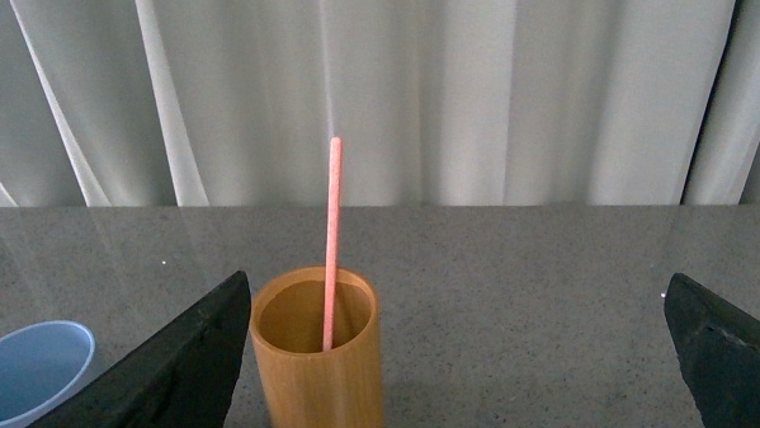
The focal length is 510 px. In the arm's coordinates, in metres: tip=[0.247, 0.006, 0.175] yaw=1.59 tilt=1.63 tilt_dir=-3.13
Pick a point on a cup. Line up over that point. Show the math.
Cup: at (322, 395)
Where the gripper would land: below the image
Error right in the image ≈ -0.064 m
Error up in the image ≈ 0.128 m
Image right, in the arm's axes = (cos(yaw), sin(yaw)) = (cos(1.59), sin(1.59)) = (-0.019, 1.000)
Image up, in the arm's axes = (-sin(yaw), cos(yaw)) = (-1.000, -0.019)
Move = error right × image right + error up × image up = -0.064 × (-0.019, 1.000) + 0.128 × (-1.000, -0.019) = (-0.127, -0.066) m
Goal = tip + move = (0.247, 0.006) + (-0.127, -0.066) = (0.120, -0.060) m
Distance to move = √((-0.127)² + (-0.066)²) = 0.143 m
Lined up before the move (within 0.02 m)? 0.143 ≥ 0.02, so no
